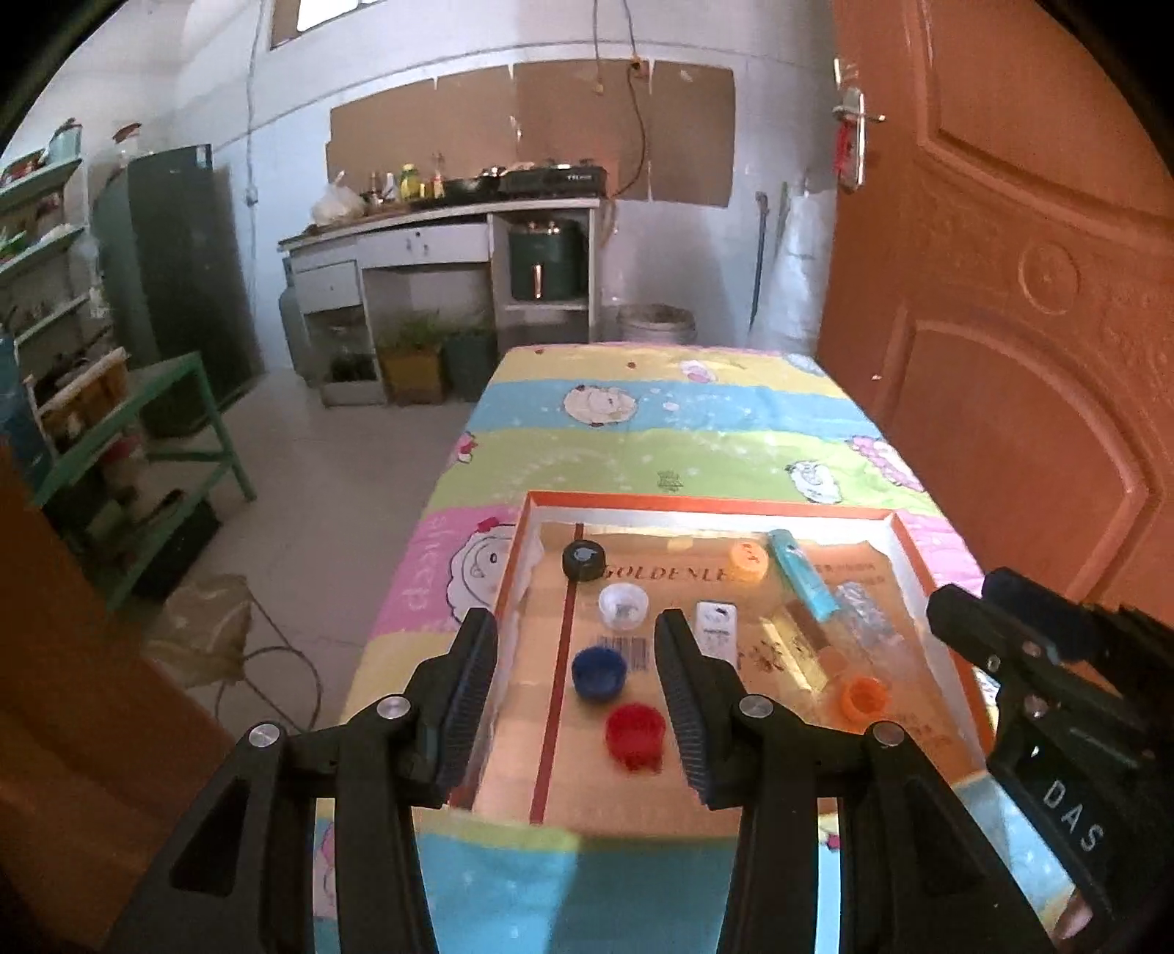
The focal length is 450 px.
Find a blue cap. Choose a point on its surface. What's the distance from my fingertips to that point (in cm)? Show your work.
Where the fingertips would meet: at (579, 620), depth ≈ 13.1 cm
Blue cap: at (596, 667), depth ≈ 23.9 cm
Forward = object depth - fingertip depth = 23.9 - 13.1 = 10.8 cm
Right of the fingertips ≈ 0.9 cm
Down from the fingertips ≈ 5.6 cm
Total distance = √(forward² + right² + down²) = √(10.8² + 0.9² + 5.6²) = 12.2 cm
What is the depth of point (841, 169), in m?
0.51
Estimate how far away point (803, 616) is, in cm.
25.2
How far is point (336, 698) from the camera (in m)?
0.76
